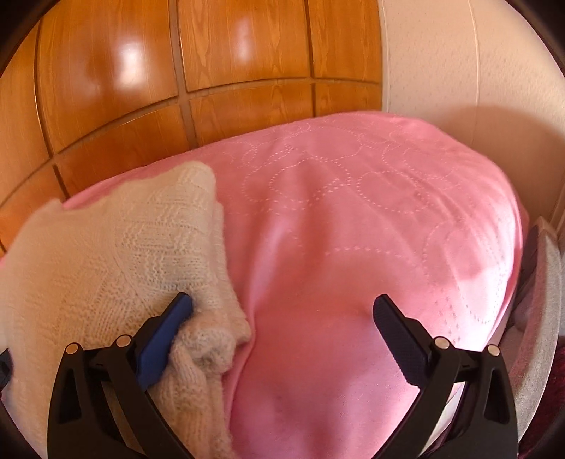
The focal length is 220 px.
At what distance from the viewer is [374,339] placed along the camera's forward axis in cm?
11.0

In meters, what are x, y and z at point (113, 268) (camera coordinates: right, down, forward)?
(-0.103, 0.021, 0.103)

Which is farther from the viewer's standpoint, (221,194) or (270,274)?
(221,194)

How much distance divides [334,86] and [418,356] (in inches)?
30.13

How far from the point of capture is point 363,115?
1.752ft

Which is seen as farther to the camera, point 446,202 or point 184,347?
point 446,202

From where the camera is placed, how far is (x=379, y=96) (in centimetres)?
69.8

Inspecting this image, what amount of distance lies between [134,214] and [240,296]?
0.095 meters

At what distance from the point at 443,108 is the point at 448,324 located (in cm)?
81.7

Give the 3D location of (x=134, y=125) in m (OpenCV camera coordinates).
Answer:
(-0.344, -0.257, 0.374)

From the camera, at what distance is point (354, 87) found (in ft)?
2.032

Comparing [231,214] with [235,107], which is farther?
[235,107]

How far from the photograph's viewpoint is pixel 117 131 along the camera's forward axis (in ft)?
1.168

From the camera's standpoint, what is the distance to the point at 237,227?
200mm

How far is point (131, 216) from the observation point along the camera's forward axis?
0.125 meters

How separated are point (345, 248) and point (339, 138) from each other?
306mm

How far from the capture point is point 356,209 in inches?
8.11
